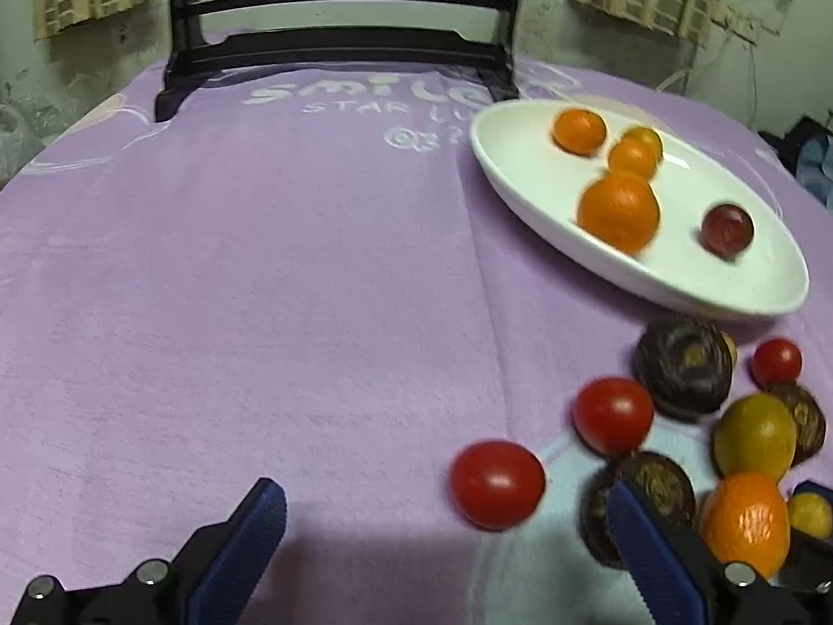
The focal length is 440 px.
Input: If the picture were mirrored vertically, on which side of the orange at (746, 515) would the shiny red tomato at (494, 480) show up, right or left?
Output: left
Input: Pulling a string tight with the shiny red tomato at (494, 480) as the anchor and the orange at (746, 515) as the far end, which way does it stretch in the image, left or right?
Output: right
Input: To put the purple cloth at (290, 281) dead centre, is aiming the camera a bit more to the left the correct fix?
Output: yes
